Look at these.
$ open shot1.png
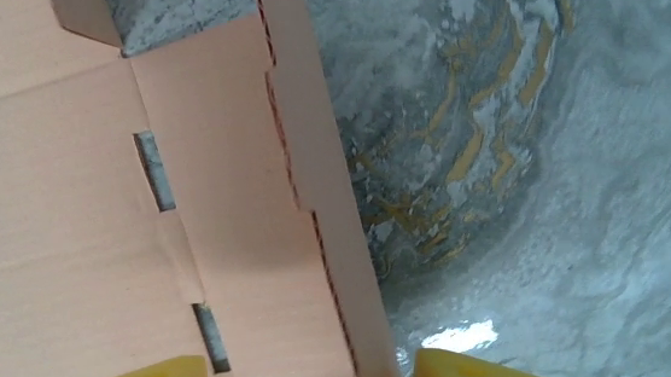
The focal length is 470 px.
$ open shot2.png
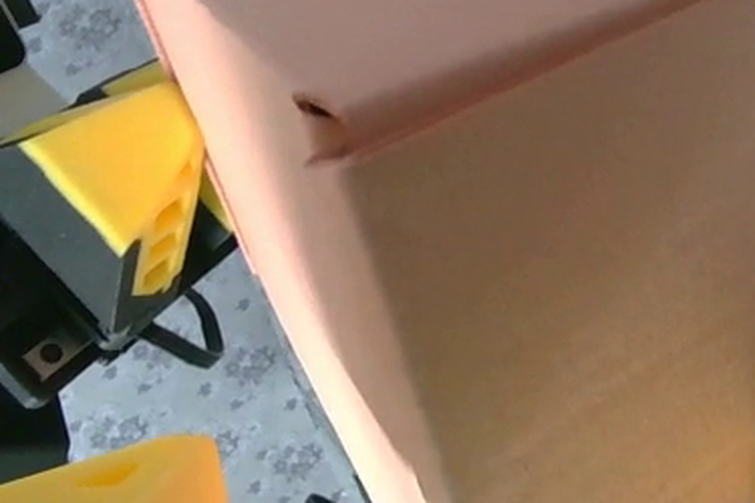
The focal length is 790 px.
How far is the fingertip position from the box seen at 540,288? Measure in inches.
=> roughly 1.4 in
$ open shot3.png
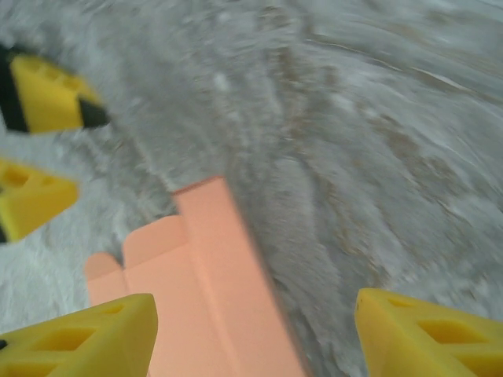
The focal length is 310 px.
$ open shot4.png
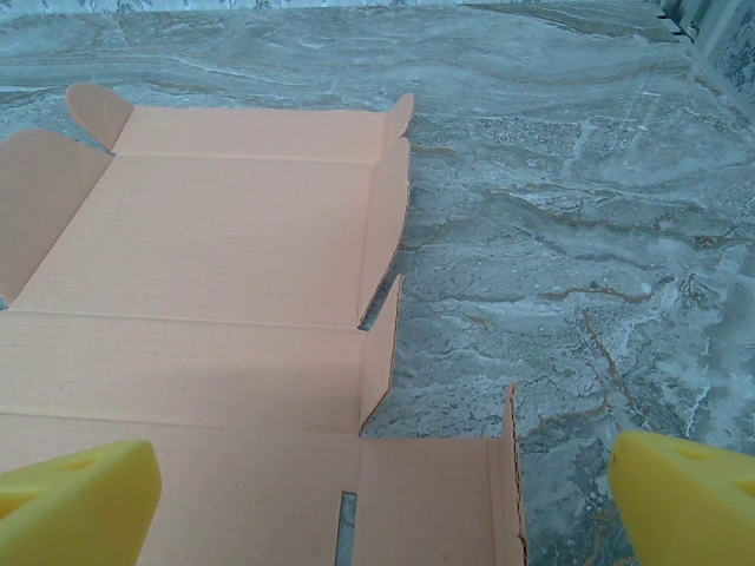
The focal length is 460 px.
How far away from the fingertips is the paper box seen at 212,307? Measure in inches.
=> roughly 4.6 in
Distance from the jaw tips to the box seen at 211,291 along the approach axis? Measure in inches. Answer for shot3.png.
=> roughly 3.3 in
